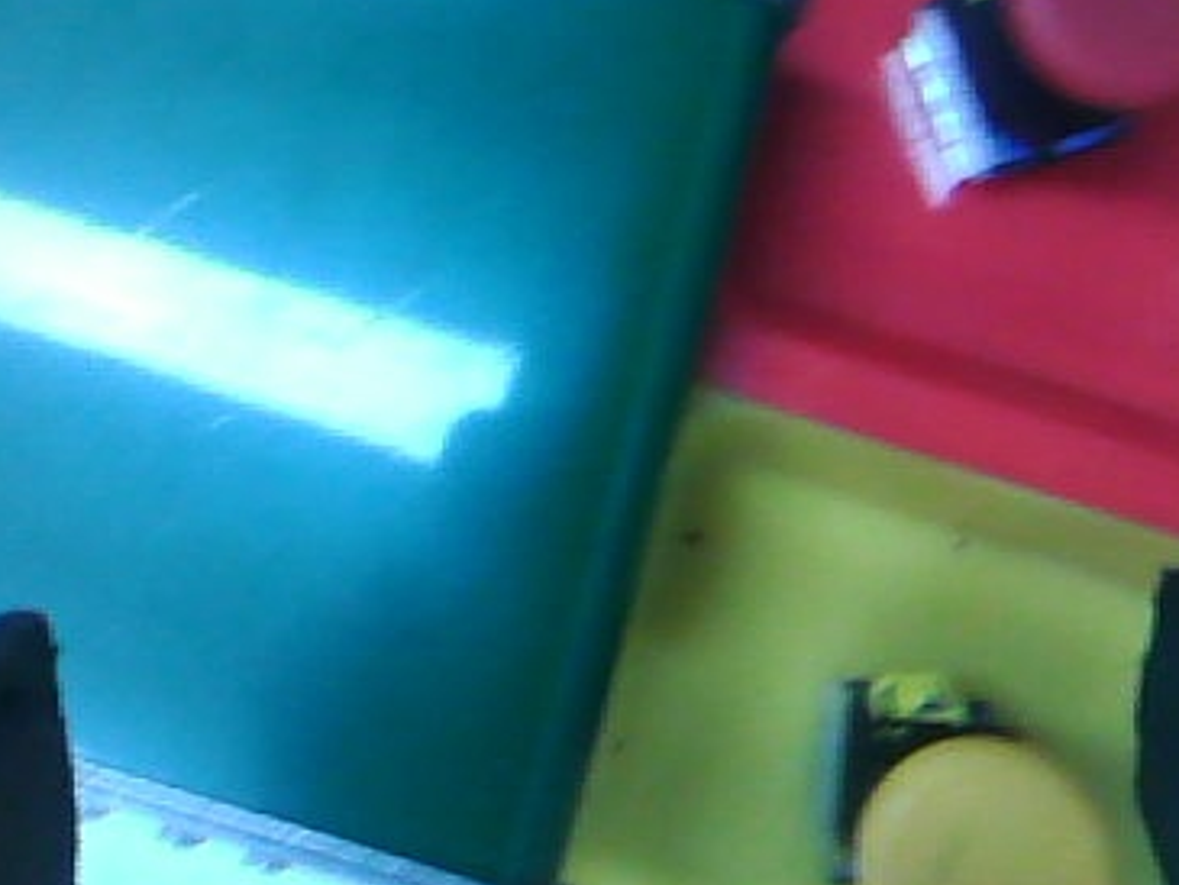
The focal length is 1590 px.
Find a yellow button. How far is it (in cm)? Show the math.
Pixel: (983, 844)
Edges: (860, 868), (1112, 868)
Apparent size = 1112 - 860 = 252 px
True size ≈ 3.7 cm
Depth = focal length · true size / apparent size = 1590 · 3.7 / 252 = 23.3 cm
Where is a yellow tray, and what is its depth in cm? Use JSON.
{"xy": [818, 553], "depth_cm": 31.4}
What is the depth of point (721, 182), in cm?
25.3
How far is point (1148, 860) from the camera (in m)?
0.31
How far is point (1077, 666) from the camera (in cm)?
31.2
